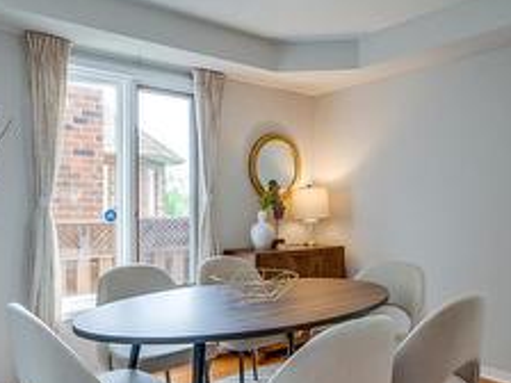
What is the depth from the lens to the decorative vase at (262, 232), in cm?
388.1
